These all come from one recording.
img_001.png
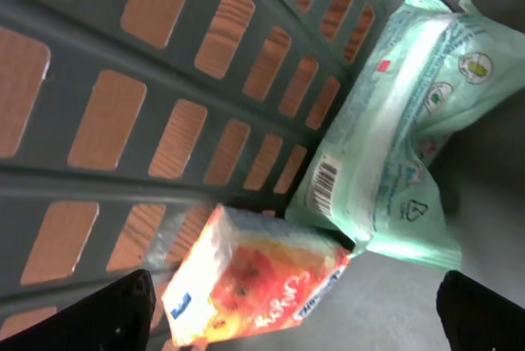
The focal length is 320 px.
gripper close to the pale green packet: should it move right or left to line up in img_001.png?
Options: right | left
right

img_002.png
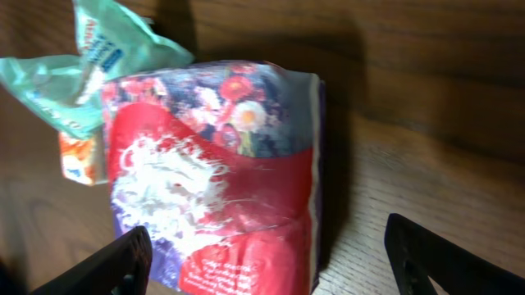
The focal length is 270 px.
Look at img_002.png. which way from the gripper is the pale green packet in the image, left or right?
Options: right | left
left

